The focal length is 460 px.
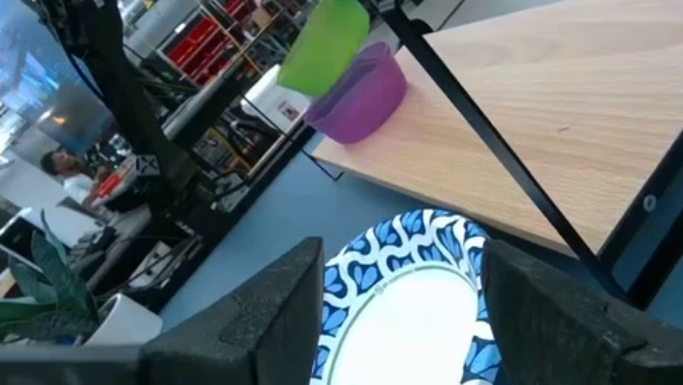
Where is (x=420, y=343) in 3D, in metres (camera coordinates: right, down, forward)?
(0.050, 0.095, 0.284)

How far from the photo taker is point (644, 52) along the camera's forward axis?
0.823ft

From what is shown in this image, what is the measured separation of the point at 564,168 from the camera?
0.240 meters

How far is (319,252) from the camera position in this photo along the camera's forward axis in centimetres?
9.7

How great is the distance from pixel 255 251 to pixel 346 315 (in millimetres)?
295

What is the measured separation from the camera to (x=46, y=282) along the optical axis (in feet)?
2.027

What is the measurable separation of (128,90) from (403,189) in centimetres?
45.9

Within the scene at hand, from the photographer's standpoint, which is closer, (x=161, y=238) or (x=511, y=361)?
(x=511, y=361)

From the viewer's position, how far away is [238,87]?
1.297m

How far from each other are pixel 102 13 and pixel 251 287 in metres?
0.610

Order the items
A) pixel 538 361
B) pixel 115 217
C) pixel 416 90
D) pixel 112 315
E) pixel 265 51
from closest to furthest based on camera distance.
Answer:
pixel 538 361, pixel 416 90, pixel 112 315, pixel 115 217, pixel 265 51

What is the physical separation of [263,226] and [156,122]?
225 mm

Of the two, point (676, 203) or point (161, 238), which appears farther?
point (161, 238)

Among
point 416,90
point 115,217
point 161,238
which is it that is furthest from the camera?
point 115,217

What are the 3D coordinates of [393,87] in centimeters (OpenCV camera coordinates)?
(5.5, -10.9, 46.1)

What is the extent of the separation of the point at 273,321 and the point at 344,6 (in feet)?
1.417

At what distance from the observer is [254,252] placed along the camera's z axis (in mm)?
615

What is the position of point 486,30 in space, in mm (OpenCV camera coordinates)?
(141, -158, 426)

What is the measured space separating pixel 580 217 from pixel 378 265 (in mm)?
159

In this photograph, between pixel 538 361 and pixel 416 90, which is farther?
pixel 416 90

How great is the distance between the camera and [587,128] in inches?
9.70

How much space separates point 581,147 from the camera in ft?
0.790

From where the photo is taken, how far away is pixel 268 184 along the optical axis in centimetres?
77.5
